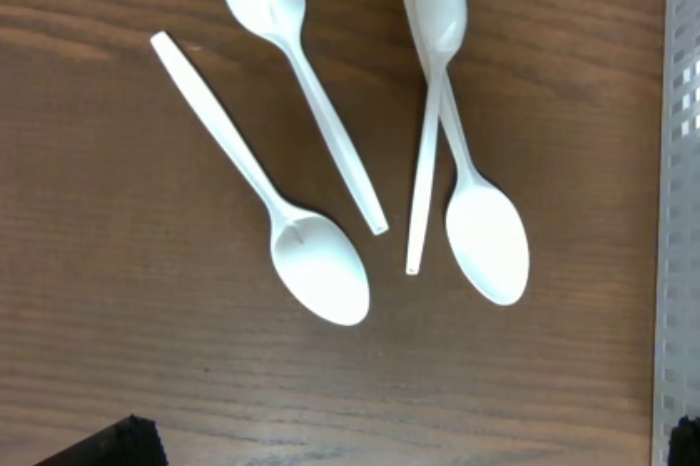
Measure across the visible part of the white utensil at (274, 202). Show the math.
Real size ≈ 17.1 cm
Edge pixels: (155, 35), (359, 322)
Apparent size = √((359 - 155)² + (322 - 35)²) = 352 px
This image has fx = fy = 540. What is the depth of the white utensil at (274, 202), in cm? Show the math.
Depth = focal length × real size / apparent size = 540 × 17.1 / 352 = 26.2 cm
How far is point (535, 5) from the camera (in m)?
0.28
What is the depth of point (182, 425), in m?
0.25
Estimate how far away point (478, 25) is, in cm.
28.1
